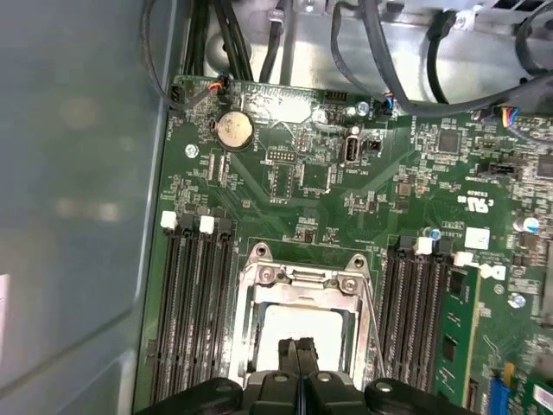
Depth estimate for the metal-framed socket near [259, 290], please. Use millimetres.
189 mm.
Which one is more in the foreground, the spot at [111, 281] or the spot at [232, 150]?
The spot at [111, 281].
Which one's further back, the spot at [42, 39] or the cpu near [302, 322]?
The cpu near [302, 322].
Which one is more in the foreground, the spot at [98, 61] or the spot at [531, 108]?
The spot at [98, 61].
